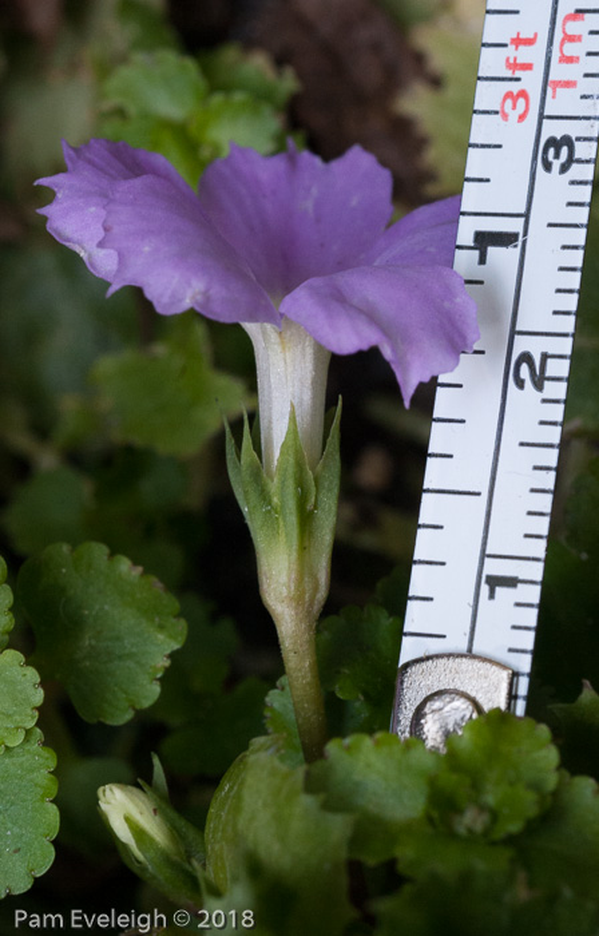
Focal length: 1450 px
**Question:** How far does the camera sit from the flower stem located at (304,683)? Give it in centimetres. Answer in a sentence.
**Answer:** The range from the camera to the flower stem located at (304,683) is 6.7 cm.

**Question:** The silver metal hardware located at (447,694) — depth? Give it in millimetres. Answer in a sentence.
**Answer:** The distance from the camera to the silver metal hardware located at (447,694) is 65 mm.

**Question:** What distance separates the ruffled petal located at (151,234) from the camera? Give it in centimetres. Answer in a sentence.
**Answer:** The camera sees the ruffled petal located at (151,234) at a depth of 6.1 cm.

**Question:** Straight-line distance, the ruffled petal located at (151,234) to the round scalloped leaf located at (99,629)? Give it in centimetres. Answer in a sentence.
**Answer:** The distance from the ruffled petal located at (151,234) to the round scalloped leaf located at (99,629) is 2.1 cm.

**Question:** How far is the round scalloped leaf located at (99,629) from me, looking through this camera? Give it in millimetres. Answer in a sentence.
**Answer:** The estimated depth of the round scalloped leaf located at (99,629) from the camera is 72 mm.

